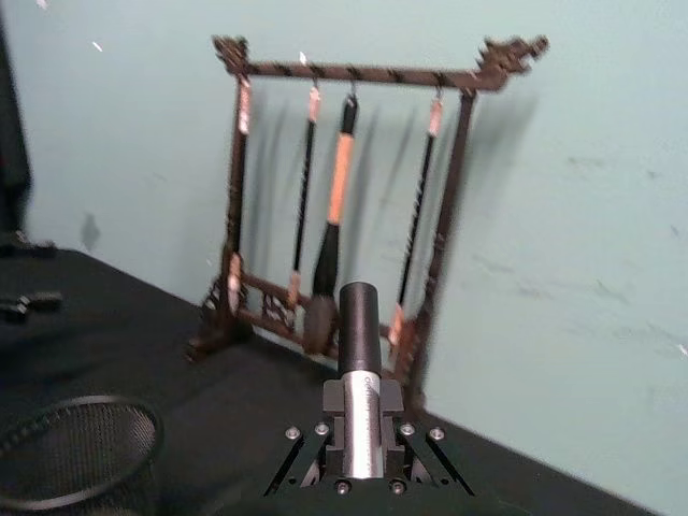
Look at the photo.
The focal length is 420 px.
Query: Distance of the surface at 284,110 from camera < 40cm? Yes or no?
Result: no
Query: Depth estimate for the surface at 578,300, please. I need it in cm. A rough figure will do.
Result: 37cm
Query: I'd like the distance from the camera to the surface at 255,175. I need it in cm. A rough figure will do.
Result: 55cm
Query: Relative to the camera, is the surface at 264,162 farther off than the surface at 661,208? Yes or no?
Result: yes
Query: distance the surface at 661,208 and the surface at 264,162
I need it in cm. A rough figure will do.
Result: 41cm
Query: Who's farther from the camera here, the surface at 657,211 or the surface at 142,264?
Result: the surface at 142,264
